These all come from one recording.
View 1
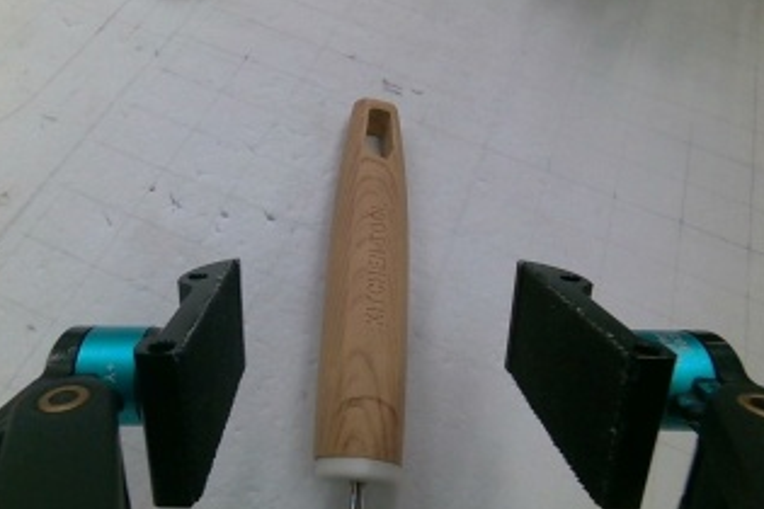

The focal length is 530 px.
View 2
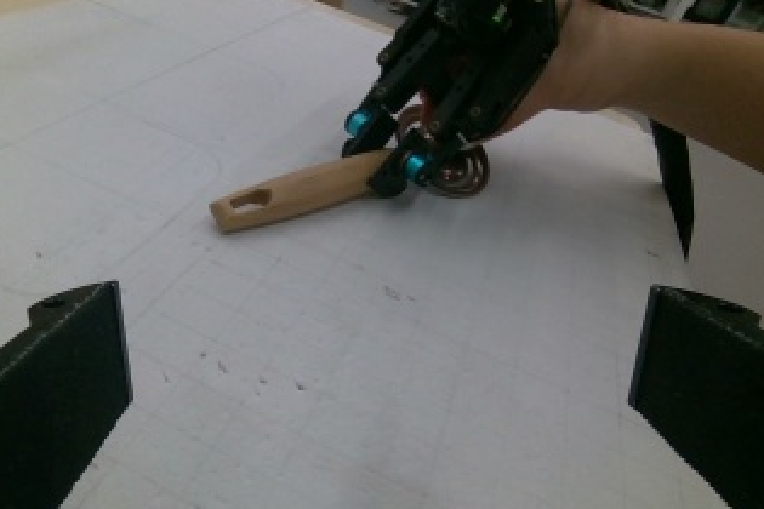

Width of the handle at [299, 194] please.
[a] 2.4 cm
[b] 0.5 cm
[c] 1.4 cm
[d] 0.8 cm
[a] 2.4 cm
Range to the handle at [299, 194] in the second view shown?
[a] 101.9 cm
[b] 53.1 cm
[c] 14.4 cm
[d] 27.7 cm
[d] 27.7 cm
